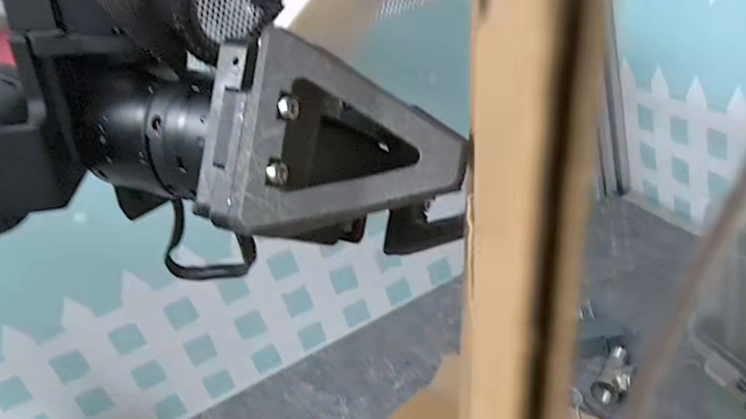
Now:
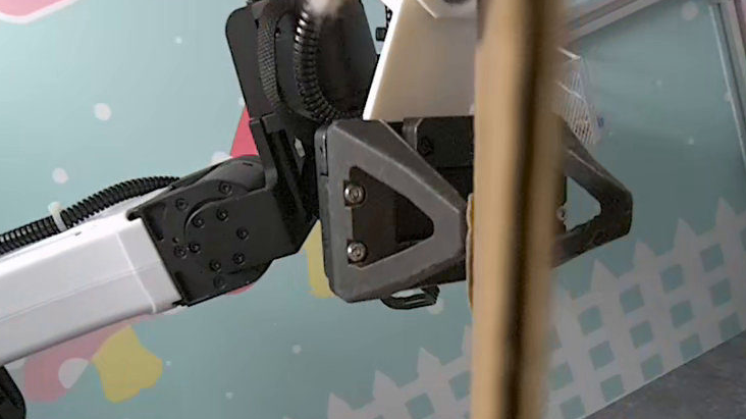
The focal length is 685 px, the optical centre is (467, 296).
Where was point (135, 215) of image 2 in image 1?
moved
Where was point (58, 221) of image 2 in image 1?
moved
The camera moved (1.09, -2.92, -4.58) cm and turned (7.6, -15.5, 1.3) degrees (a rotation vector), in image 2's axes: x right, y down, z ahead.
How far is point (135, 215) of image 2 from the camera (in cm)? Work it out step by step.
Match in image 1: it moved, so can't triangulate
Estimated depth ≈ 36.4 cm
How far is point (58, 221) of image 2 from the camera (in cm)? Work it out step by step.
Match in image 1: it moved, so can't triangulate
Estimated depth ≈ 40.1 cm
